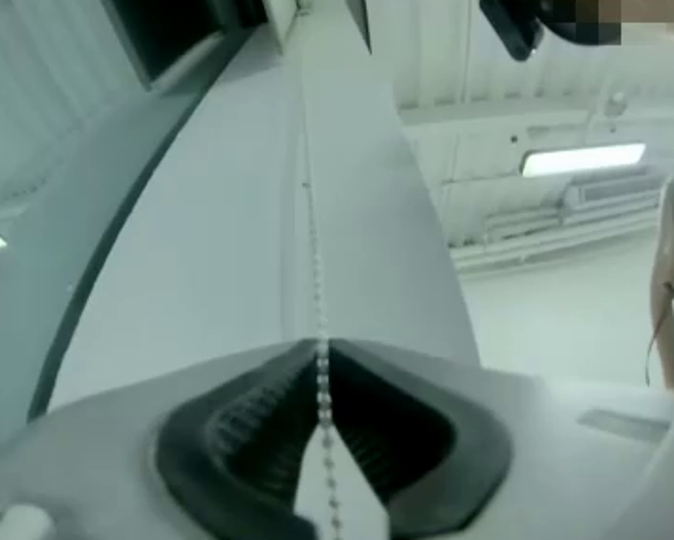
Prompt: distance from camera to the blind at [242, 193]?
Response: 28.9 cm

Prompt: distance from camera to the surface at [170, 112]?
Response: 43.8 cm

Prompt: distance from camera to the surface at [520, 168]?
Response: 149.4 cm

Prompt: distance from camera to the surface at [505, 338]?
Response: 221.5 cm

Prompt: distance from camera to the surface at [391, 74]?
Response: 122.8 cm

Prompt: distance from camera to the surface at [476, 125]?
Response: 137.1 cm

